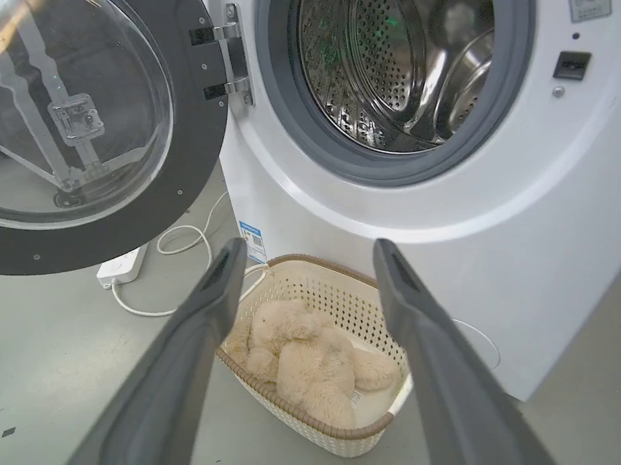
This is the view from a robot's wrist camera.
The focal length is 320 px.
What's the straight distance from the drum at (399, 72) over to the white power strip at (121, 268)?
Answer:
82.3 cm.
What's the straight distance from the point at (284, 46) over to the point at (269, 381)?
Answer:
50.7 cm.
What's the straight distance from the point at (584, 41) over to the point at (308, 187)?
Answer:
37.5 cm.
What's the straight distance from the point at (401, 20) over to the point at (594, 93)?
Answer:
50.0 cm.
